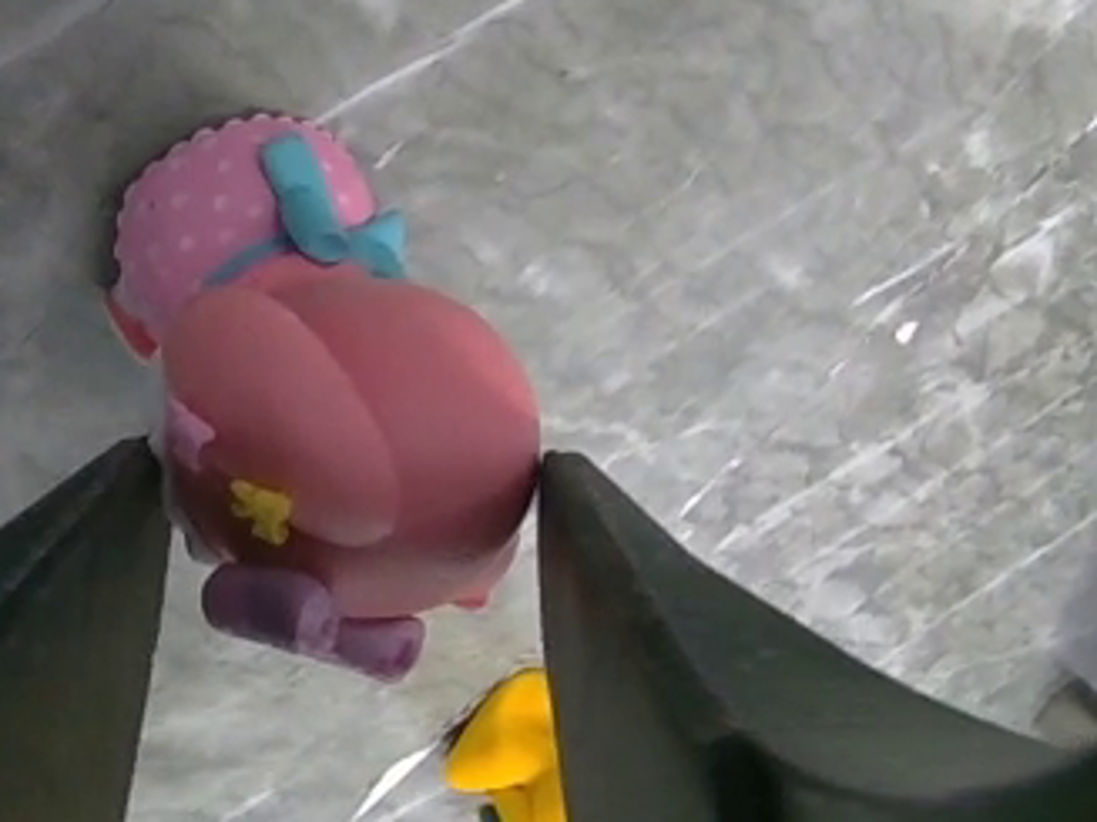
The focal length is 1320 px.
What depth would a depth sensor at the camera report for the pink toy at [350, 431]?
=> 12.7 cm
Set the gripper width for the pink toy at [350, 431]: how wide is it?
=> 3.7 cm
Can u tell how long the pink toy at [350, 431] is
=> 6.6 cm
